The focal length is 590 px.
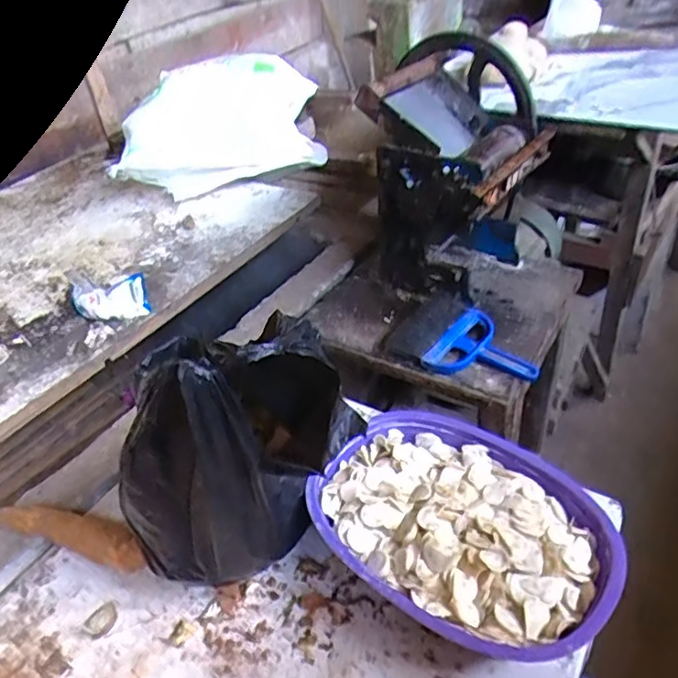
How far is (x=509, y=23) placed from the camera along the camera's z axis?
1.074m

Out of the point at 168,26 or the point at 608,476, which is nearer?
the point at 608,476

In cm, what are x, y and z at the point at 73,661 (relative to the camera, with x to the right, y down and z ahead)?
(-25.9, 31.5, 57.7)

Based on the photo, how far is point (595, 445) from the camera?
1.585 m

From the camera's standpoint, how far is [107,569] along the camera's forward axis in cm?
64.8

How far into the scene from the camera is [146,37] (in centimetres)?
187.7

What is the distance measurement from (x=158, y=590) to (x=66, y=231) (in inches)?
36.03

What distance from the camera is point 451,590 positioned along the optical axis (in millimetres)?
528

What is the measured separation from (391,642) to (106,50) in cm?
181.4

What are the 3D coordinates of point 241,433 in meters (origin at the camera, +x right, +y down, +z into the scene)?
(-0.075, 0.073, 0.456)

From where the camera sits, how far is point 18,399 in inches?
33.09

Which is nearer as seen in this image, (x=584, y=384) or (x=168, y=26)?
(x=584, y=384)

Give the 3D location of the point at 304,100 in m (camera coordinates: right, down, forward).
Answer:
(-0.093, -0.645, 1.598)

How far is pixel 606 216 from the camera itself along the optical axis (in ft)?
4.336

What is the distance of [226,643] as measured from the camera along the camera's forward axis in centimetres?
57.2

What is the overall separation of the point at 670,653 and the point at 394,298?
39.66 inches

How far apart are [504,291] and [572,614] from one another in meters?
0.570

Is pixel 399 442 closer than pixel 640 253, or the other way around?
pixel 399 442

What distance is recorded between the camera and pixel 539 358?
84.7 centimetres

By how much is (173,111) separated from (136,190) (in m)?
0.200

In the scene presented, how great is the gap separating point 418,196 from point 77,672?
69.7 cm

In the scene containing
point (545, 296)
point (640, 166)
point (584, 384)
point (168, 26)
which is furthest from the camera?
point (168, 26)

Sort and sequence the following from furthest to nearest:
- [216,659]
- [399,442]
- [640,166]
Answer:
[640,166]
[399,442]
[216,659]
